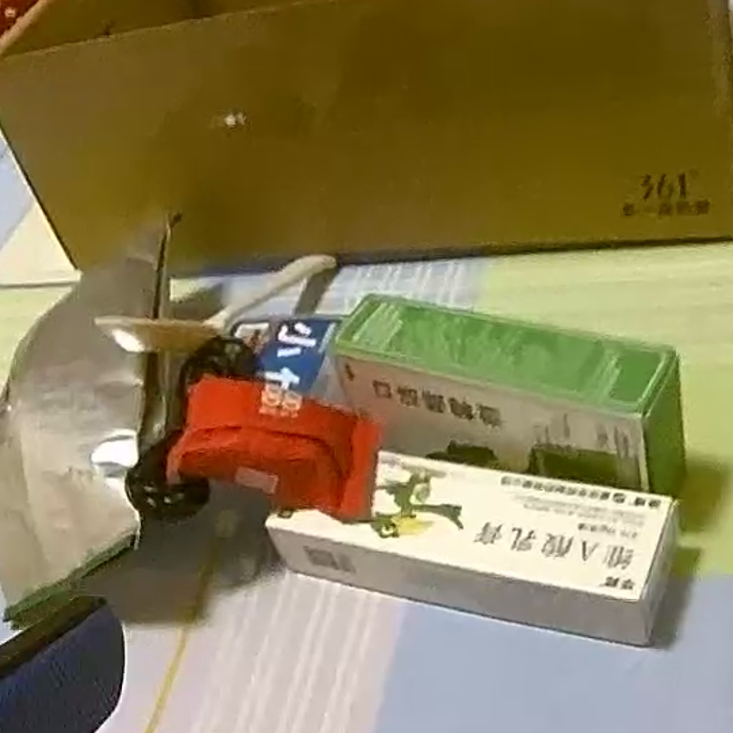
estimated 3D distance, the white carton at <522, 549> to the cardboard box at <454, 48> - 19.4 centimeters
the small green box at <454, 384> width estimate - 4.8 centimeters
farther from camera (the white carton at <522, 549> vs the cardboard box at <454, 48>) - the cardboard box
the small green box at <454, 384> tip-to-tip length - 11.6 centimeters
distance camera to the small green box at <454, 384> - 32.2 centimeters
